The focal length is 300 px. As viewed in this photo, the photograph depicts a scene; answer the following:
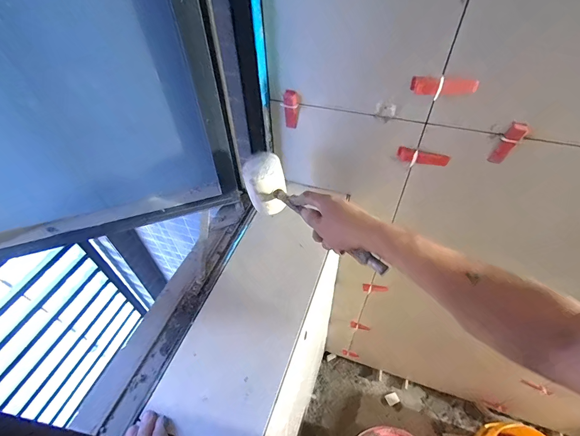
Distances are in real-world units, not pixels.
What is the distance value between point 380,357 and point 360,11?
1.374 metres

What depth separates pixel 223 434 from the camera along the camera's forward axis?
1.269 ft

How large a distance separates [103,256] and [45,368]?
0.405 metres

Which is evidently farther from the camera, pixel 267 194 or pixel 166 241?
pixel 166 241

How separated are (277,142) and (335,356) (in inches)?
45.06

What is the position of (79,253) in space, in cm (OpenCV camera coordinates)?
(-78.7, 13.5, 113.6)

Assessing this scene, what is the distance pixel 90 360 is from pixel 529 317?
1.447 m

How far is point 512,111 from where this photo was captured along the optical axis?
49.8 cm

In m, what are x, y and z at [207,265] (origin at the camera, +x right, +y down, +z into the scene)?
(-0.156, 0.090, 0.575)

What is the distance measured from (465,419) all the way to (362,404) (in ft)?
1.418

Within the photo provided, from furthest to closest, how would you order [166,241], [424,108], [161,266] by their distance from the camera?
[161,266] → [166,241] → [424,108]

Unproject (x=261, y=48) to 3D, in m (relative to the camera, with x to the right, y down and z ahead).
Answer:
(-0.047, -0.280, 0.502)

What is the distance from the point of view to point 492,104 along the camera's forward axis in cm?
51.4

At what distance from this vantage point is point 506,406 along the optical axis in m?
1.238

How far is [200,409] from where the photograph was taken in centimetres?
40.3

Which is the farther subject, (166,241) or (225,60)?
(166,241)

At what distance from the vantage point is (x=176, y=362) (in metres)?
0.442

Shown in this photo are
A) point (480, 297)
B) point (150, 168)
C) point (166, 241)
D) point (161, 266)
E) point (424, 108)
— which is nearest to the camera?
point (480, 297)

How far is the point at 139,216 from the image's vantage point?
0.624 meters

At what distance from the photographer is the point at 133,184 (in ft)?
2.015

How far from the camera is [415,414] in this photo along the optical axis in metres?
1.265

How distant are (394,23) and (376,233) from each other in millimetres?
297

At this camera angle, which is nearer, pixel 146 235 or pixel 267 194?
pixel 267 194
